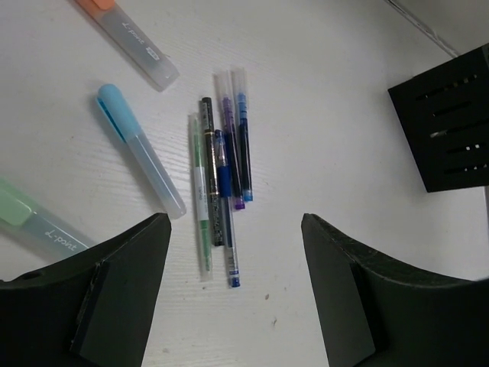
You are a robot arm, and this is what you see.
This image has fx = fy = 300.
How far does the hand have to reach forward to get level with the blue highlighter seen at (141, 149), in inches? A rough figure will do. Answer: 4 inches.
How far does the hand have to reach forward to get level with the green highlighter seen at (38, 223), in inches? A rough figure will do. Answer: 1 inch.
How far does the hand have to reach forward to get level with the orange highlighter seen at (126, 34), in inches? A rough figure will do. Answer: 7 inches.
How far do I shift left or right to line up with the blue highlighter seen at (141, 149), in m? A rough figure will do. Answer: Left 0.08 meters.
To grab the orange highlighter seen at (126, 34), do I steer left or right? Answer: Left.
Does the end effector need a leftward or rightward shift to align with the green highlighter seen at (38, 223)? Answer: Left.
